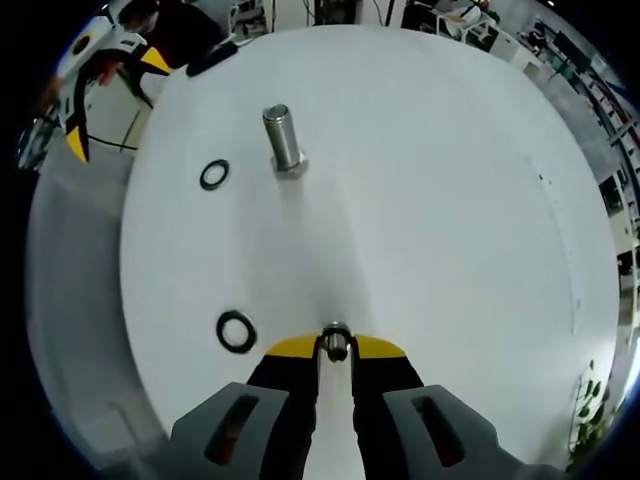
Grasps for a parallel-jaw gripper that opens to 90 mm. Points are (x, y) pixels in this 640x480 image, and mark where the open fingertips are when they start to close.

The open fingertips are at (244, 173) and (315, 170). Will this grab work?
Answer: No

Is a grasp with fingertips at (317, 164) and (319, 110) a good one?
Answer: No

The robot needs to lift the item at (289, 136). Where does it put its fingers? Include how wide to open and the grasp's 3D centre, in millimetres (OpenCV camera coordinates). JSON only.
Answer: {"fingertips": [[251, 145], [316, 141]], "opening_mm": 51, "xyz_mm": [-33, -76, 144]}

